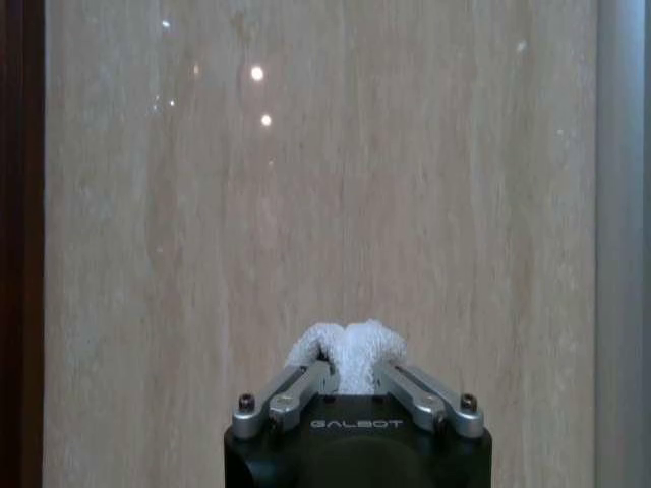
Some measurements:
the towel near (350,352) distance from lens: 177mm
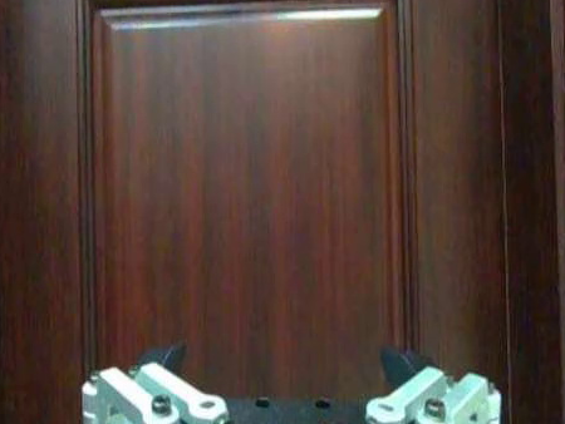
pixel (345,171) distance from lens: 559mm
